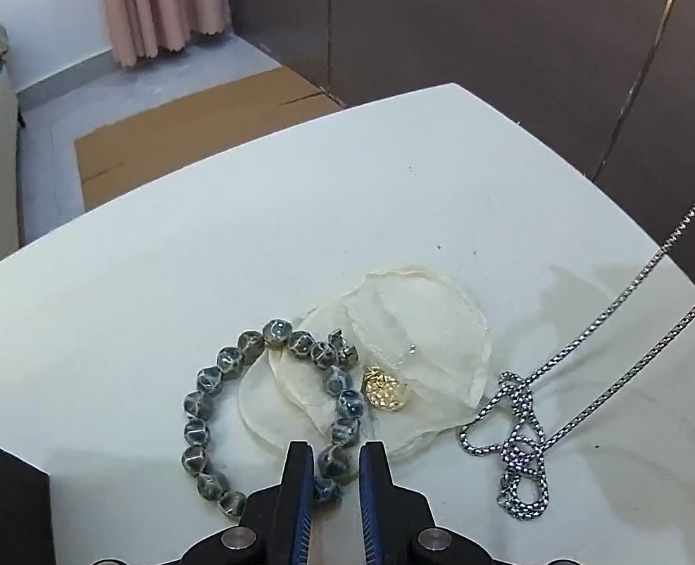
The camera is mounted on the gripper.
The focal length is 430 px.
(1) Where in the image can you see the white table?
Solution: (84, 311)
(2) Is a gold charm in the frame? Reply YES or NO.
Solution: YES
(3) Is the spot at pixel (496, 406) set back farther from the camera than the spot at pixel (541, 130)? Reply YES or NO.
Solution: NO
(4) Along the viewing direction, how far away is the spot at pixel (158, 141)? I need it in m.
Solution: 1.008
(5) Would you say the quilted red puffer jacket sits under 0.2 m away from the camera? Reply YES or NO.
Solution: not in this picture
